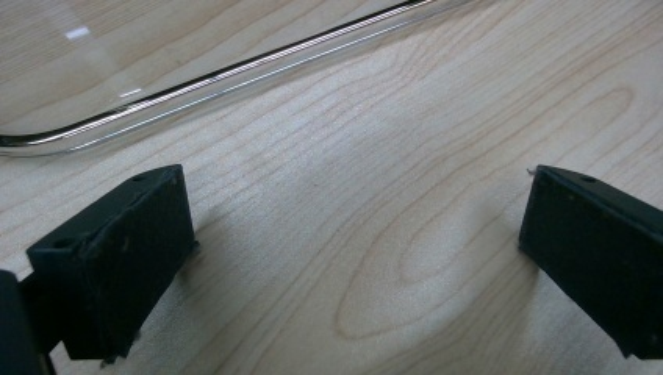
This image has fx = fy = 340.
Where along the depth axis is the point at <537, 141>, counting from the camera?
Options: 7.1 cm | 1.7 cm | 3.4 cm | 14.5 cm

14.5 cm

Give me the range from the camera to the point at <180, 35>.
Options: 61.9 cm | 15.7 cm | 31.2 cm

15.7 cm

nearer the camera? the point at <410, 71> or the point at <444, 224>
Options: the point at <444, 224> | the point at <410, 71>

the point at <444, 224>

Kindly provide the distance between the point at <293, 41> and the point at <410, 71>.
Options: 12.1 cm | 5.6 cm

5.6 cm

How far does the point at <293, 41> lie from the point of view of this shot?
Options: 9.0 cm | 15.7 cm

15.7 cm

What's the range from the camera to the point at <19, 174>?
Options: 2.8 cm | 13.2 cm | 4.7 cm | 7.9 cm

13.2 cm

